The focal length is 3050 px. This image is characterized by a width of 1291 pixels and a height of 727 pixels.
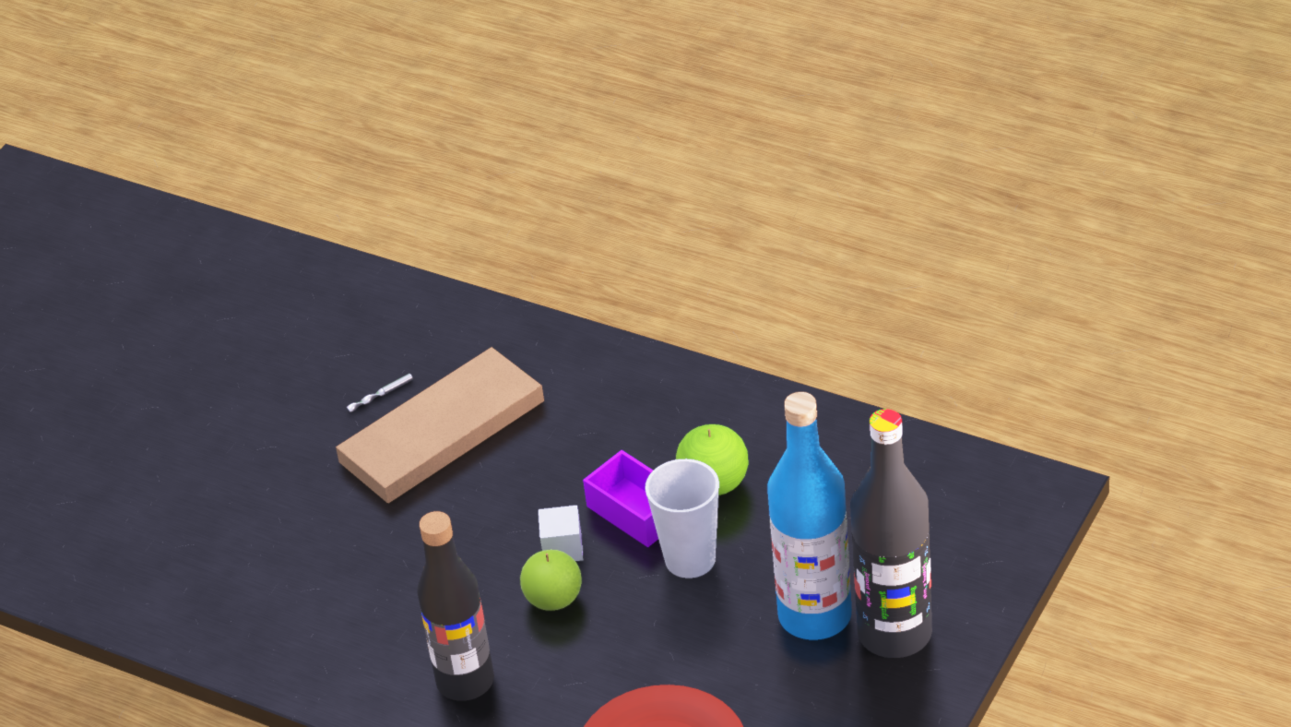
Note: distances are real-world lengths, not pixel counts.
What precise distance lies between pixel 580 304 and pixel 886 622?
1.65 metres

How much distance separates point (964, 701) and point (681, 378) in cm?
56.0

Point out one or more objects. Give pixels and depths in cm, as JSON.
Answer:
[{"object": "bottle", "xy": [452, 615], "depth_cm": 299.8}]

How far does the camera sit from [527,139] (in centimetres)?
491.1

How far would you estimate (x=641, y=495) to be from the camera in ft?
10.72

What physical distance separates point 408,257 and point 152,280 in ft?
3.79

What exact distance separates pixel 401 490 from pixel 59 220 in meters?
0.67

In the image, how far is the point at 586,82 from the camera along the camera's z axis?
5005 mm

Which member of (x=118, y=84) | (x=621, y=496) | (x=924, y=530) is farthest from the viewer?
(x=118, y=84)

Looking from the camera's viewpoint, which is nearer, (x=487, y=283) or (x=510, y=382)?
(x=510, y=382)

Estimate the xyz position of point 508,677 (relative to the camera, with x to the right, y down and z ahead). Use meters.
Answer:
(-0.139, 0.319, 3.104)

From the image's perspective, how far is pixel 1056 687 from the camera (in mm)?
3999

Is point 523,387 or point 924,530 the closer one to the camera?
point 924,530

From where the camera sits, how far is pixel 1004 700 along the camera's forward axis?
3.99 meters

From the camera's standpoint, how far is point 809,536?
3.00m

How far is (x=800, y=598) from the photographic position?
306.5 cm

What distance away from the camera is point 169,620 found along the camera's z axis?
3.20 metres

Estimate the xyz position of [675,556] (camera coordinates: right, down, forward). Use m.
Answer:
(0.031, 0.200, 3.158)
